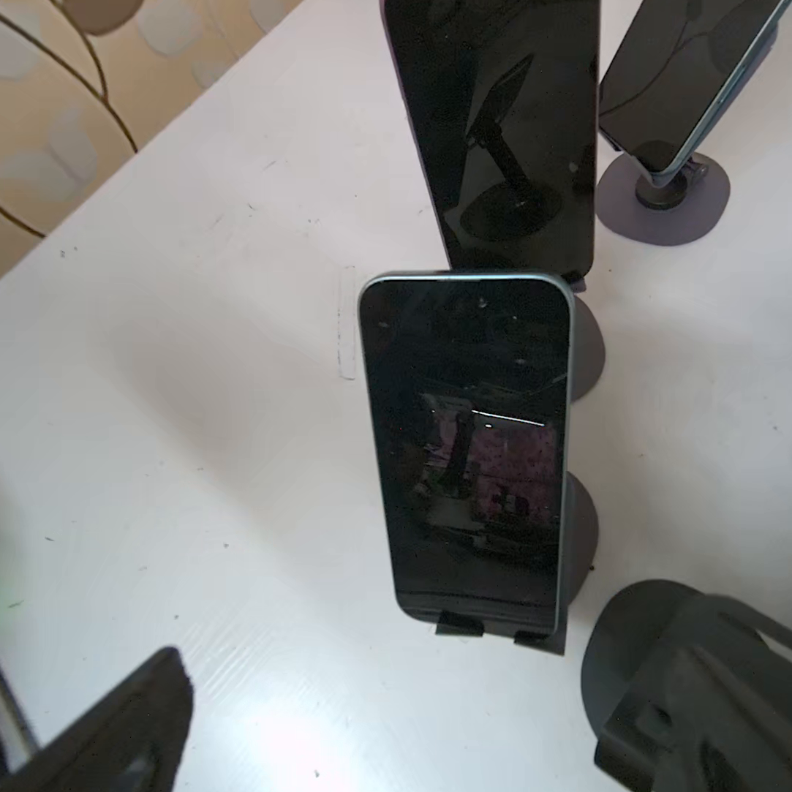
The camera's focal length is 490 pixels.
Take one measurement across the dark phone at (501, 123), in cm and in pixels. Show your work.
True span ≈ 7.4 cm
Edges: (410, 123), (595, 123)
Span in the image = 595 - 410 = 185 px
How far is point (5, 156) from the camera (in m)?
0.47
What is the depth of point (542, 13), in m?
0.16
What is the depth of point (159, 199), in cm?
44.8
